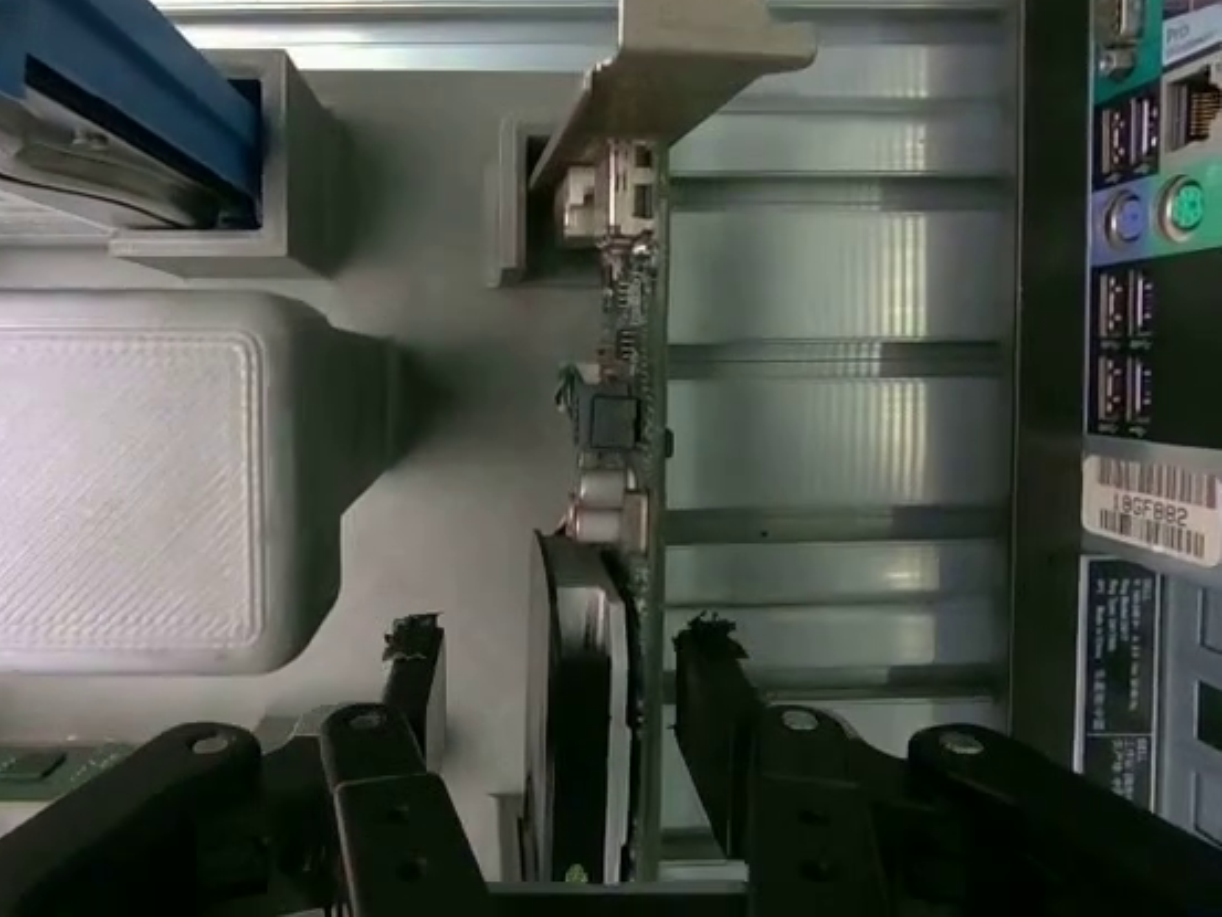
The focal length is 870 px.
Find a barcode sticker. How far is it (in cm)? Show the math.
Location: (1161, 509)
Edge pixels: (1143, 546), (1164, 465)
Size in the image = sqrt((1164 - 1143)**2 + (546 - 465)**2) = 84 px
Actual size ~ 1.7 cm
Distance from the camera = focal length * actual size / size in the image = 870 * 1.7 / 84 = 17.6 cm
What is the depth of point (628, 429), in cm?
12.9
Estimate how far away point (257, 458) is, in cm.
6.1
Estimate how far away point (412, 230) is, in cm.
20.0
